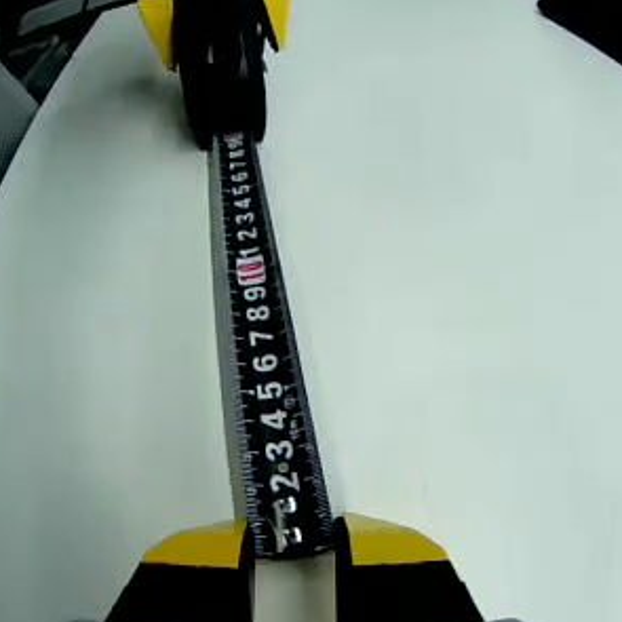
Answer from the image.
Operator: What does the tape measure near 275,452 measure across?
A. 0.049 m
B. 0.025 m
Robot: B. 0.025 m
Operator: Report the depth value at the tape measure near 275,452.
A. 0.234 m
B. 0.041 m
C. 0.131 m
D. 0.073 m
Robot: C. 0.131 m
